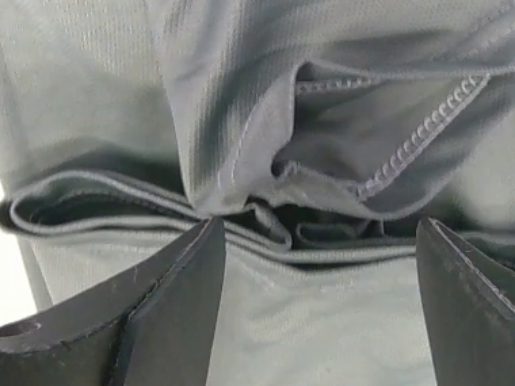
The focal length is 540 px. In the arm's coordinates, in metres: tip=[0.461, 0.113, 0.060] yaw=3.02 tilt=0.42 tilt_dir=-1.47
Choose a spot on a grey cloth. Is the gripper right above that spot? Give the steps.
Grey cloth: pixel (332, 26)
Going straight down, the gripper lands at: (326, 192)
Gap right in the picture: about 0.001 m
Gap up in the picture: about 0.050 m
Picture right, in the arm's axes = (cos(yaw), sin(yaw)) = (cos(3.02), sin(3.02)) = (-0.993, 0.121)
Picture up, in the arm's axes = (-sin(yaw), cos(yaw)) = (-0.121, -0.993)
Move = gap right * picture right + gap up * picture up = 0.001 * (-0.993, 0.121) + 0.050 * (-0.121, -0.993) = (-0.007, -0.050) m
Goal = tip + move = (0.461, 0.113) + (-0.007, -0.050) = (0.454, 0.063) m
Length of the move = sqrt((-0.007)^2 + (-0.050)^2) = 0.050 m
Lined up (within 0.02 m)? 0.050 >= 0.02, so no
